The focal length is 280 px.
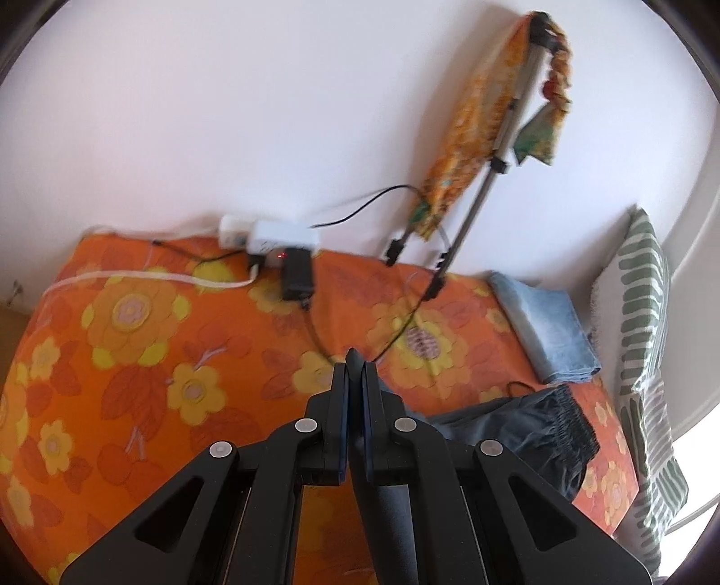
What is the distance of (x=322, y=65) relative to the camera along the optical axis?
24.6 centimetres

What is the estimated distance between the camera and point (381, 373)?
32.3 centimetres

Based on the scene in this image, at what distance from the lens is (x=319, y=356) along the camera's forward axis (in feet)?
1.021

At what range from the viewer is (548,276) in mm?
597

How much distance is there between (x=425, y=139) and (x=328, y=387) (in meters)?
0.348

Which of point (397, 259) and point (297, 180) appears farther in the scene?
point (397, 259)

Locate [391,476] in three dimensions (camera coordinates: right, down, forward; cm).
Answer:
(1.0, 4.7, 6.1)

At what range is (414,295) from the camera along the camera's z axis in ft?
1.463

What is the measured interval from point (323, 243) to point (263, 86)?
0.264 metres

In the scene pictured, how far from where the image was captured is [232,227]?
0.342 meters

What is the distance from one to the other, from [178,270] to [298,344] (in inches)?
8.06

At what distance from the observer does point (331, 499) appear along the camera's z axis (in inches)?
7.99

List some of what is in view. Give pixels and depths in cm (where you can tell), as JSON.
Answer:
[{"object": "power strip", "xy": [270, 234], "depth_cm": 33.2}, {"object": "elastic waistband", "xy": [567, 418], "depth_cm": 28.6}, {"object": "folded light blue cloth", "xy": [549, 324], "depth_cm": 48.3}, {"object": "black adapter", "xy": [297, 270], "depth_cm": 33.7}, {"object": "striped pillow", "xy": [643, 342]}]

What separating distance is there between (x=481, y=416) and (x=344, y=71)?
17.82 inches

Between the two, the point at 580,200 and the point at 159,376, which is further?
the point at 580,200

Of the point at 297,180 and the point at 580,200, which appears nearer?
the point at 297,180

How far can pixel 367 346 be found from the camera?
0.344 m

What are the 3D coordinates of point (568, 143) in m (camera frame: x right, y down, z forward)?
(0.391, -0.280, 0.330)
